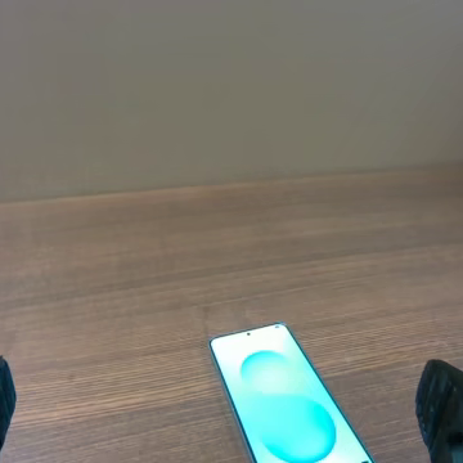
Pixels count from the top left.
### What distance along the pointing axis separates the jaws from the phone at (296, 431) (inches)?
The along-axis distance from the fingertips to the phone at (296, 431) works out to 4.5 inches.

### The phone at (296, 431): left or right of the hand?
With the gripper as reference, the phone at (296, 431) sits to the right.

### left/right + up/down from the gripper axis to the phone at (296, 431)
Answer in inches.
To center the phone at (296, 431) on the tool axis, the gripper moves 1.9 inches to the right and 6.3 inches down.

